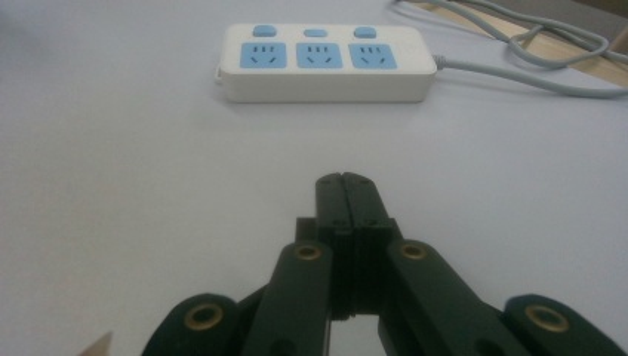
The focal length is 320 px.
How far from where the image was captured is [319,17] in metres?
0.346

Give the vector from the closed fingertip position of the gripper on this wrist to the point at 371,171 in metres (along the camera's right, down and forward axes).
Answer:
(0.031, -0.011, 0.110)

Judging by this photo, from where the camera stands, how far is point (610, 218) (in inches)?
8.30

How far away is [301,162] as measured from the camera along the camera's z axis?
0.223m

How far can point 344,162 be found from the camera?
226mm

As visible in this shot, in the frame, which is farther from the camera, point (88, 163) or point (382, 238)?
point (88, 163)

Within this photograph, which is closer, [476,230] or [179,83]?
[476,230]

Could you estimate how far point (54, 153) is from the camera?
214 mm

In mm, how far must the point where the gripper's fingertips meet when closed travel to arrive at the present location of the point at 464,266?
115

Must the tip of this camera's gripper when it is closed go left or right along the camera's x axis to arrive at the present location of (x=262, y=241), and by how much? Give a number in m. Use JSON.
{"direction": "left", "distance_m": 0.038}

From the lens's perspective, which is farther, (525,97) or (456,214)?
(525,97)

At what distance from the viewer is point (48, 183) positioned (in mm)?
201

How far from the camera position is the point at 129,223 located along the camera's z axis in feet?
0.617

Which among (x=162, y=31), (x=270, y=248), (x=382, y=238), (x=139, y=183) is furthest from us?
(x=162, y=31)

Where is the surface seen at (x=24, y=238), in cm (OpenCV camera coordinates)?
(-16.2, 3.4, 17.9)

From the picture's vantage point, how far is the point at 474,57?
1.042 ft

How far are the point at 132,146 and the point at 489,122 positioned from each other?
0.272 m

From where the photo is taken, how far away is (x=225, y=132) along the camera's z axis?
0.770 feet

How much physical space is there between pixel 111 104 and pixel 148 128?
0.138ft

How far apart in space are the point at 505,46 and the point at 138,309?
39.4 centimetres

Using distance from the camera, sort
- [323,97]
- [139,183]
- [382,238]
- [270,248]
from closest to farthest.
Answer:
1. [382,238]
2. [270,248]
3. [139,183]
4. [323,97]

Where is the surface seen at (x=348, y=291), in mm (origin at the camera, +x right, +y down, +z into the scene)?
(9, 28, 80)

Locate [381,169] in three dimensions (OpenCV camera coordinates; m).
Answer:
(0.047, -0.006, 0.224)

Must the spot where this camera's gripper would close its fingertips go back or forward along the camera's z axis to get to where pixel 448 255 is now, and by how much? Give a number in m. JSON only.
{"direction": "forward", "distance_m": 0.075}

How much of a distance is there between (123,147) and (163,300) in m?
0.115

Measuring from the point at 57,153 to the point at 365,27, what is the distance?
0.251m

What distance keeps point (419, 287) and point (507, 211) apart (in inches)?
7.23
